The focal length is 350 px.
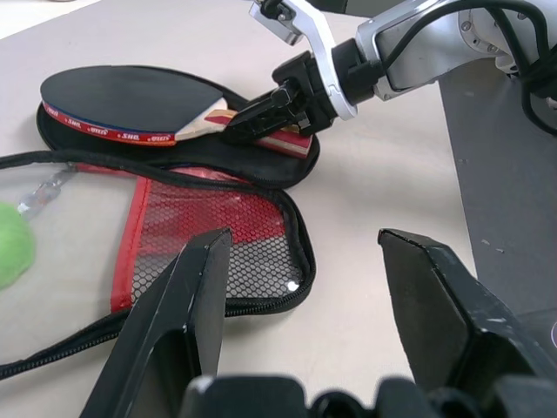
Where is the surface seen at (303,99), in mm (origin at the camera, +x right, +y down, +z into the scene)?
(19, -84, 259)

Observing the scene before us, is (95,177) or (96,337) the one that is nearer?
(96,337)

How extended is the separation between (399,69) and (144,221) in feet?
0.681

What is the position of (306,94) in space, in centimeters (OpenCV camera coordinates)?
(2.1, -8.7, 25.6)

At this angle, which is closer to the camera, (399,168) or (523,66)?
(523,66)

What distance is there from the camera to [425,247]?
0.260 ft

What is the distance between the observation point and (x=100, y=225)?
23.8cm

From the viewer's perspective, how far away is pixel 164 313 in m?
0.063

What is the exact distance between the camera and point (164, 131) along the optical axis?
270mm

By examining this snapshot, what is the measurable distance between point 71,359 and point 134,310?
0.145 meters

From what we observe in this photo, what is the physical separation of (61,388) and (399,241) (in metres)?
0.172

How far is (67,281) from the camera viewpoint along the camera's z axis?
8.13 inches

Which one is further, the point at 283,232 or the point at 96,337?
the point at 283,232

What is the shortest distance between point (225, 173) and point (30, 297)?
14.8cm

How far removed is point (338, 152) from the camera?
32.2 centimetres

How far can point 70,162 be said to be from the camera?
27.0 cm

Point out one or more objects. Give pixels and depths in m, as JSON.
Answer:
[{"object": "unzipped case", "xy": [257, 261], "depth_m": 0.222}]

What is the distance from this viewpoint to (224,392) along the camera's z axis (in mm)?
55
